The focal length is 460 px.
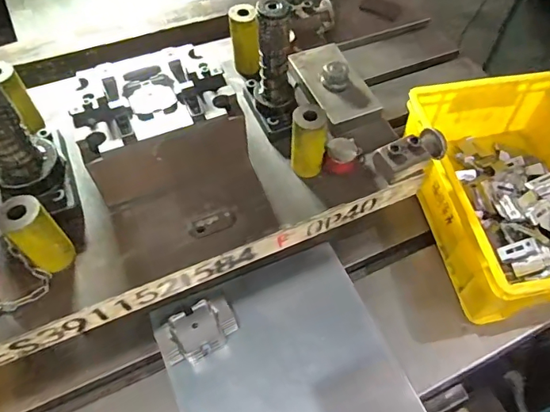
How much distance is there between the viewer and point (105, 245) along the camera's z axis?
1.789 ft

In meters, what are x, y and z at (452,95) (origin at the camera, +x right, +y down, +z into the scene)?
(0.284, -0.177, 0.706)

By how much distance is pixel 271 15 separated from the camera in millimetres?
511

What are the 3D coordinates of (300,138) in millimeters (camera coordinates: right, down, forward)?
(32, -80, 539)

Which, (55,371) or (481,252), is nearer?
(481,252)

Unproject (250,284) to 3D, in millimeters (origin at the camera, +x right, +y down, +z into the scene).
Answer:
(-31, 107, 649)

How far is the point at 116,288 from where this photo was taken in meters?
0.523

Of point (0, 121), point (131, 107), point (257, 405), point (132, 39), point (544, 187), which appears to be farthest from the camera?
point (132, 39)

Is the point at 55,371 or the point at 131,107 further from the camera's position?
the point at 55,371

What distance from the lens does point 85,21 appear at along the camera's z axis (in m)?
1.152

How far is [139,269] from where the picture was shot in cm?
53.1

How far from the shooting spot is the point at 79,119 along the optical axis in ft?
1.721

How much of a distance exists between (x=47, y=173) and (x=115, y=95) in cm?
12.1

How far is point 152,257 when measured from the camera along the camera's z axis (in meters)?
0.538

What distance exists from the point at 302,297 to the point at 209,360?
143 millimetres

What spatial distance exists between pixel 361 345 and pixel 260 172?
0.262 meters

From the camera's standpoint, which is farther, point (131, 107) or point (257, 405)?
point (257, 405)

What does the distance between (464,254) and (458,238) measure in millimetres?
27

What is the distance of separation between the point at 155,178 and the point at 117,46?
0.435 meters

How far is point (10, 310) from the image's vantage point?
51.8 centimetres

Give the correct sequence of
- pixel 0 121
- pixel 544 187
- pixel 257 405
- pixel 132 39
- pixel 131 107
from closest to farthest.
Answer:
1. pixel 0 121
2. pixel 131 107
3. pixel 257 405
4. pixel 544 187
5. pixel 132 39

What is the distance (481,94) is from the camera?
0.725 m

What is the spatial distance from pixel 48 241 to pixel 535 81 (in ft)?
2.400
